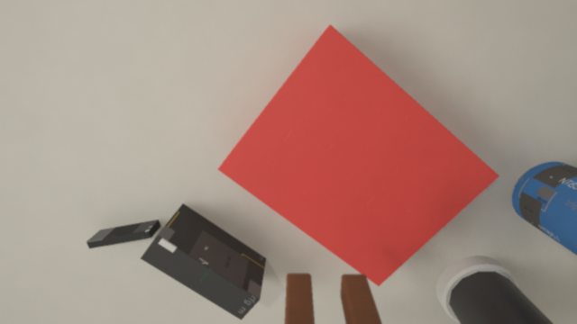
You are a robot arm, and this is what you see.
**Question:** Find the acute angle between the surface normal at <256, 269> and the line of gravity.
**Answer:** Around 90°

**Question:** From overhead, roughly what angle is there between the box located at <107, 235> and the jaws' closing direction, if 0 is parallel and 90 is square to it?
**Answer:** Around 12°

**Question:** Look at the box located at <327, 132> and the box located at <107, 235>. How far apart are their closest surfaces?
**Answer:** Around 12.2 cm

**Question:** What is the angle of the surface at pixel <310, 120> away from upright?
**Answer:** Around 90°

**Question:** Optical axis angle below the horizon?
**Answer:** Around 72°

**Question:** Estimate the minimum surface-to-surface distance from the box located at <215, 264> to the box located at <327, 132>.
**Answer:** Around 8.2 cm

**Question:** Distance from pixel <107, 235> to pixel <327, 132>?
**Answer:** Around 27.9 cm

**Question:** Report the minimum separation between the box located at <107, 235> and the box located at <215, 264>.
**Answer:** Around 1.0 cm

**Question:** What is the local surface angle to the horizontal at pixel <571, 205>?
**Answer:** Around 90°

